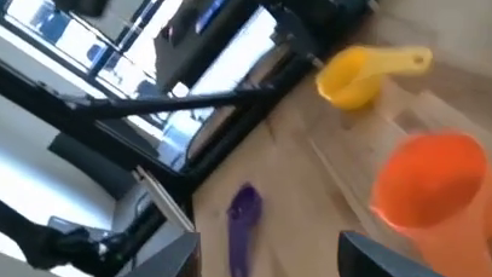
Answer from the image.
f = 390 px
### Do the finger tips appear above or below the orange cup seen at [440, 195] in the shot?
Below

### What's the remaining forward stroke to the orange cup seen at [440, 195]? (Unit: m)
Around 0.191 m

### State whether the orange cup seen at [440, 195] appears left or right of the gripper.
Right

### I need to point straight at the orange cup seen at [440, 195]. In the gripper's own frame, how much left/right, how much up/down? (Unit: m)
Right: 0.150 m, down: 0.064 m

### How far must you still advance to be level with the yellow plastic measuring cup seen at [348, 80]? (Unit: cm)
Around 37.7 cm

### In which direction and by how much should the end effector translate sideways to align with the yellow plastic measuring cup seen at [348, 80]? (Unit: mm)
Right: 118 mm

